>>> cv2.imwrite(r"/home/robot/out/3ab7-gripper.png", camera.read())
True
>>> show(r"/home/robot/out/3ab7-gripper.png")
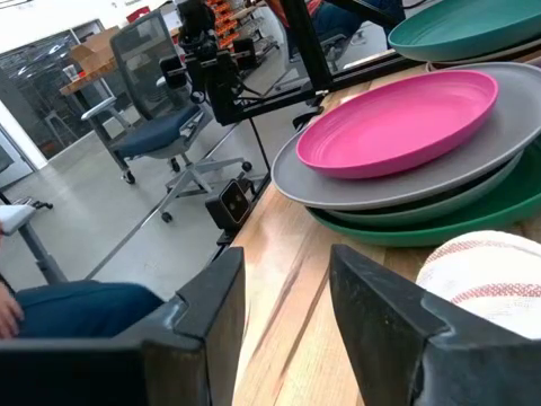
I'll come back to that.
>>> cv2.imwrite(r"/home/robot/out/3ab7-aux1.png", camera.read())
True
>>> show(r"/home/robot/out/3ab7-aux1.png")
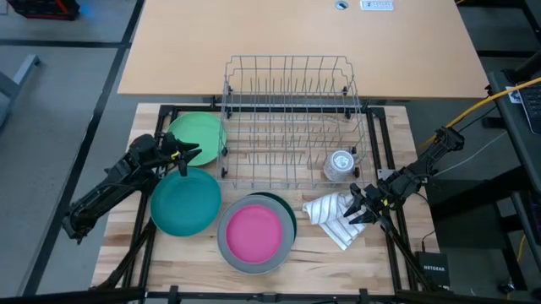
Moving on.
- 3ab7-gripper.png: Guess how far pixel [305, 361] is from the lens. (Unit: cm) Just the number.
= 25.0
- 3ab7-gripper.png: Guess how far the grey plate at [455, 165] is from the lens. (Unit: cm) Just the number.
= 29.7
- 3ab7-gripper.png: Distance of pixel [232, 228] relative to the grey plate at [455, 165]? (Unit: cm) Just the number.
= 24.7
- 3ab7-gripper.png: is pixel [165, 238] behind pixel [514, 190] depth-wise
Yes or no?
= yes
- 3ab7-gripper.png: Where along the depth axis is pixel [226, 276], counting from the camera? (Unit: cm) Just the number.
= 8.4
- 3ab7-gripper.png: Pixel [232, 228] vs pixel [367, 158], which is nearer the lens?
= pixel [367, 158]
